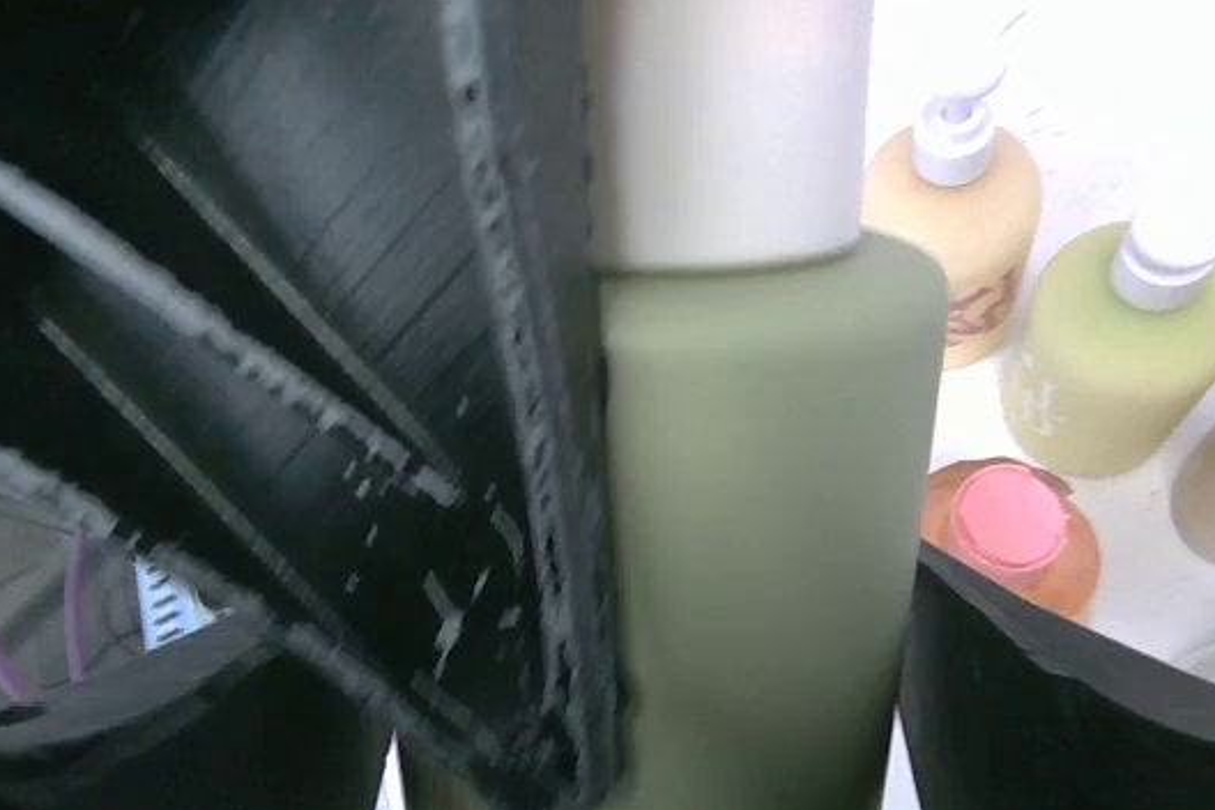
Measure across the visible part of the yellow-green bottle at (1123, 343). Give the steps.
Real size ≈ 7.5 cm
Endpoints: (1041, 275), (1195, 404)
Apparent size = √((1195 − 1041)² + (404 − 275)²) = 201 px
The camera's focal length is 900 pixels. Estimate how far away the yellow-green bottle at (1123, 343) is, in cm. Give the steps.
Distance from the camera = focal length × real size / apparent size = 900 × 7.5 / 201 = 33.6 cm
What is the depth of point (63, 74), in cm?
6.4
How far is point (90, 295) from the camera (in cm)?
7.0
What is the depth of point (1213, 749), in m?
0.06
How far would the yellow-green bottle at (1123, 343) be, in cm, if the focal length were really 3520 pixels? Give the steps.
Distance from the camera = focal length × real size / apparent size = 3520 × 7.5 / 201 = 131.3 cm
